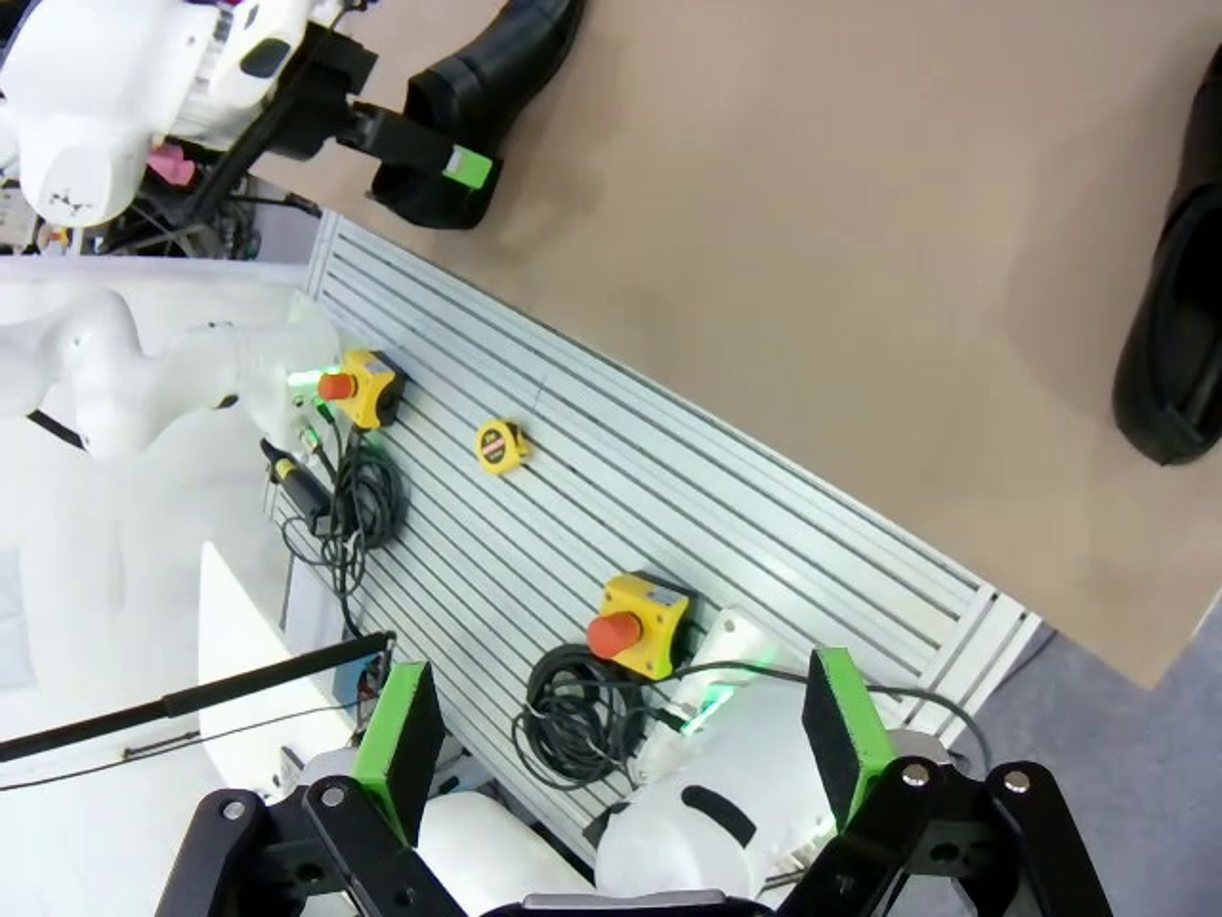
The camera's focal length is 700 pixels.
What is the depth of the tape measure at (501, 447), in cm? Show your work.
Real size ≈ 6.5 cm
Opposite edges: (483, 424), (517, 469)
Size in pixels = √((517 − 483)² + (469 − 424)²) = 56 px
Depth = focal length × real size / size in pixels = 700 × 6.5 / 56 = 81.2 cm
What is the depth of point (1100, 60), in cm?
28.2
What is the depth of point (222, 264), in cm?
189.3
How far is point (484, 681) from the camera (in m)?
0.864
